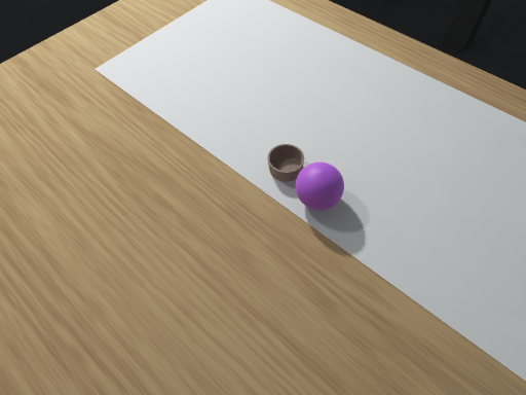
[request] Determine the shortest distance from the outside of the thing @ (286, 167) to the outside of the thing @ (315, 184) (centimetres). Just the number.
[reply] 0.7
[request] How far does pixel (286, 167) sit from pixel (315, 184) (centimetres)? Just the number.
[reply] 5.8
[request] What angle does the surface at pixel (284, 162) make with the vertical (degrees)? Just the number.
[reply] 90
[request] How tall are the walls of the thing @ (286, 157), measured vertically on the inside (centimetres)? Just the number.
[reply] 1.3
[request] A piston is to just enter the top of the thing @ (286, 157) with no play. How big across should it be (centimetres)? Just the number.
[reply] 2.9
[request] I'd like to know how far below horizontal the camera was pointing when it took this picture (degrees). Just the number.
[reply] 57
